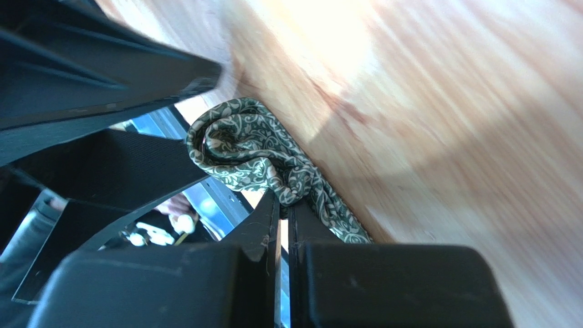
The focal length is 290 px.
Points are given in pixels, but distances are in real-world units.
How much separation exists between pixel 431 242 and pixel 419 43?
68 mm

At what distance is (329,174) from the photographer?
128 millimetres

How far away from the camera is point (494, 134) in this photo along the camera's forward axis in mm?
62

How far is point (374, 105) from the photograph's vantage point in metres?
0.08

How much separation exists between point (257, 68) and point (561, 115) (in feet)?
0.33

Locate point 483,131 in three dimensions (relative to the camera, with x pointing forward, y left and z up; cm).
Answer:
(6.4, -4.3, 0.7)

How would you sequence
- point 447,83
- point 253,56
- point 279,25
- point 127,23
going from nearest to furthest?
point 447,83
point 279,25
point 253,56
point 127,23

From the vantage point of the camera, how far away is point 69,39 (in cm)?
10.8

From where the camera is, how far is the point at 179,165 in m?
0.18

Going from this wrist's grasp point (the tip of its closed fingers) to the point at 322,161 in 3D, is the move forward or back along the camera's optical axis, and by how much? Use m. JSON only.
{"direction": "back", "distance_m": 0.023}

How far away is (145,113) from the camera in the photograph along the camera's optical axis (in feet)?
0.36

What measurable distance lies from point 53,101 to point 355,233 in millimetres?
121

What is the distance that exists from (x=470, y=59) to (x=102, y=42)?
0.403 ft

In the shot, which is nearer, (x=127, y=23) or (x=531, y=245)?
(x=531, y=245)

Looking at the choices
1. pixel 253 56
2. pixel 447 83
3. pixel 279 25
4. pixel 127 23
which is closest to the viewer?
pixel 447 83

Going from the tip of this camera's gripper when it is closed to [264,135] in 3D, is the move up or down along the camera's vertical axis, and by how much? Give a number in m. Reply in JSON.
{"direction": "up", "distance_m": 0.030}

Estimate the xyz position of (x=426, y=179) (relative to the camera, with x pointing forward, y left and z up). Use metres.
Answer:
(0.085, -0.040, -0.005)

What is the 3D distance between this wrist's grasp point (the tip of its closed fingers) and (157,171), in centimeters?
8.3

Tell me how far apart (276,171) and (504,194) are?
0.270 feet

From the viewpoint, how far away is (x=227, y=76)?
6.02 inches

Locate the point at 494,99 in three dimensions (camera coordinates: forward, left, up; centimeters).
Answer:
(5.8, -4.1, 1.3)

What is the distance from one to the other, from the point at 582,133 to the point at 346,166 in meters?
0.07

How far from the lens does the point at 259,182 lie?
0.425ft

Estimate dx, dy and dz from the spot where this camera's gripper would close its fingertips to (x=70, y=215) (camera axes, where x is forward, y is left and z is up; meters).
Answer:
(0.008, 0.118, -0.011)

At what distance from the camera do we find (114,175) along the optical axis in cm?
17.1

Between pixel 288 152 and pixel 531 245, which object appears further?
pixel 288 152

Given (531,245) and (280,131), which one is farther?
(280,131)
